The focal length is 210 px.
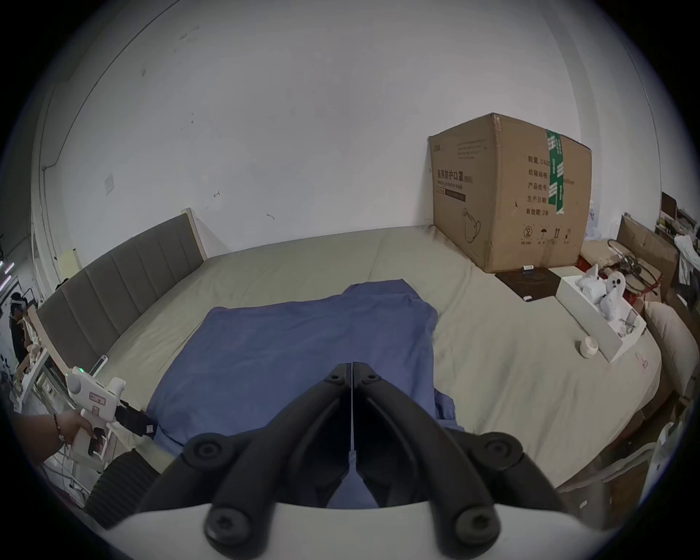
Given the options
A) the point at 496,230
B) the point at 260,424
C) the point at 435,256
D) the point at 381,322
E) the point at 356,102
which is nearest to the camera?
the point at 260,424

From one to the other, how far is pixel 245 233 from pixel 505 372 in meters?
1.367

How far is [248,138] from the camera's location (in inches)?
34.84

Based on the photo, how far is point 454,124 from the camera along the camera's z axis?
817mm

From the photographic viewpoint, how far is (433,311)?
0.456 m

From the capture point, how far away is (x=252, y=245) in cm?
120.6

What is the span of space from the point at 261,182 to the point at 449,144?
38.27 inches

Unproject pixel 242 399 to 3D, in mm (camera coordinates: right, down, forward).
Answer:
(-199, 221, 310)

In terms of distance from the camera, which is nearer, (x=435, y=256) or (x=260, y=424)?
(x=260, y=424)

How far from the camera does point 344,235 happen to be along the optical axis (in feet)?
3.569

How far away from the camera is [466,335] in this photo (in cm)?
37.9

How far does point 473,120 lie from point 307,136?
0.799 meters

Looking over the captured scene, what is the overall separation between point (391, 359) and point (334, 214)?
36.09 inches

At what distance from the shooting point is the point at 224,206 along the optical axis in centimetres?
107.9

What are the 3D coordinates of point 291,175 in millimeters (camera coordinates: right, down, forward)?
(-314, -566, 1003)

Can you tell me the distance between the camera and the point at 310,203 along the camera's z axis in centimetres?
107.8

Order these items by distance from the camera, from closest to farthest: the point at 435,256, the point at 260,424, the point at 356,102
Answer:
the point at 260,424
the point at 435,256
the point at 356,102

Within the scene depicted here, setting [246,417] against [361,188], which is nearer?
[246,417]

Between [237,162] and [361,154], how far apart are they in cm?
70.5

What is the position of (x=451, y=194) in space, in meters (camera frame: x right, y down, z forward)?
(0.439, -0.370, 0.774)

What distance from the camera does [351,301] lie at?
543 mm

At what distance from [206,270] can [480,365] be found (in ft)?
4.185

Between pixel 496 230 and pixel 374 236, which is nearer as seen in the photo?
pixel 496 230
